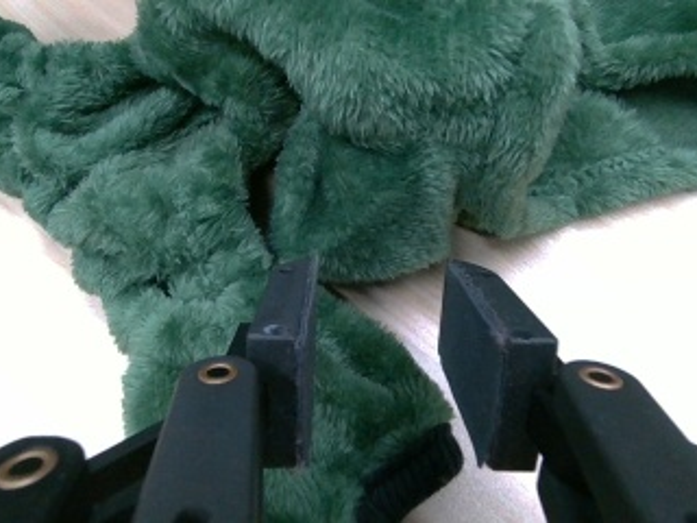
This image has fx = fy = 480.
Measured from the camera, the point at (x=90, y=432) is 13.3 cm away.
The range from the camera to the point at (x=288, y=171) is 13.3 cm.
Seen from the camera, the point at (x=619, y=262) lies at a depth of 14.3 cm.
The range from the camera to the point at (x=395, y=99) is 11.3 cm.
